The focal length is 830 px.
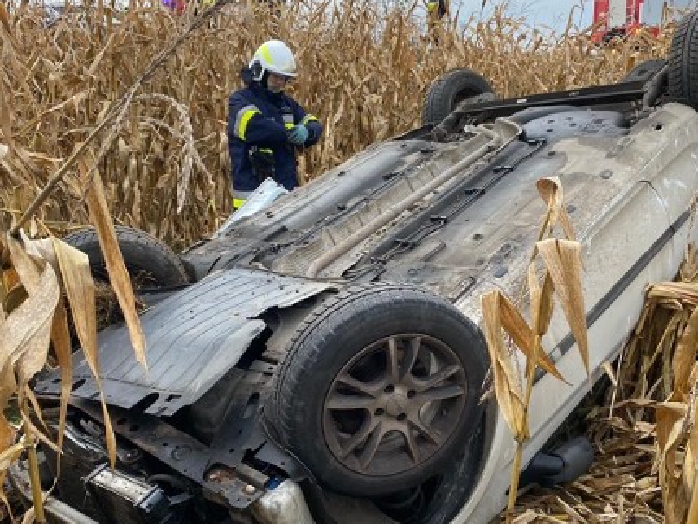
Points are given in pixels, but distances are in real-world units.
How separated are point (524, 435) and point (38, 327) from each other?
2.66ft

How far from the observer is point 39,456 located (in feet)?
9.87

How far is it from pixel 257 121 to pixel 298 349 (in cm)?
287

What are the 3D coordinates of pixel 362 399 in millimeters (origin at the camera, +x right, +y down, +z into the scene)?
(39, 407, 2450)

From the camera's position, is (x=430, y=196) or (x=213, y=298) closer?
(x=213, y=298)

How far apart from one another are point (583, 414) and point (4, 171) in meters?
2.46

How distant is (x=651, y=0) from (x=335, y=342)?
14.4 metres

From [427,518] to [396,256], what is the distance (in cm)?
111

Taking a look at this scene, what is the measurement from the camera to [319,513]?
8.00 feet

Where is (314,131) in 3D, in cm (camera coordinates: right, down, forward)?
(-22, -84, 533)

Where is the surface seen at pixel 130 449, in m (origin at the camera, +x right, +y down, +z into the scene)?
(-0.70, 0.60, 2.68)

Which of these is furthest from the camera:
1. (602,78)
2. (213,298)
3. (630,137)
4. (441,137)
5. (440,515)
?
(602,78)

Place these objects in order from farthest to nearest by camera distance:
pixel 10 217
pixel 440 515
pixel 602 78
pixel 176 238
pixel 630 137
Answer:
pixel 602 78
pixel 176 238
pixel 630 137
pixel 440 515
pixel 10 217

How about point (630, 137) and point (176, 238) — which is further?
point (176, 238)

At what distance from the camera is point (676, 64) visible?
4125 mm

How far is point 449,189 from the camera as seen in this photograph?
3.78 meters

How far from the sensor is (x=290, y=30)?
637cm

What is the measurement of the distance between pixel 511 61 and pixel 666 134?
11.7 feet

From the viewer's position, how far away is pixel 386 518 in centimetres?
269

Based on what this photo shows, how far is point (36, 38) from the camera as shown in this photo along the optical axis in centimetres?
542

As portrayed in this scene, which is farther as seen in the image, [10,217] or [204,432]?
[204,432]

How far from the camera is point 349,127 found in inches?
249

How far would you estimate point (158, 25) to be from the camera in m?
5.45
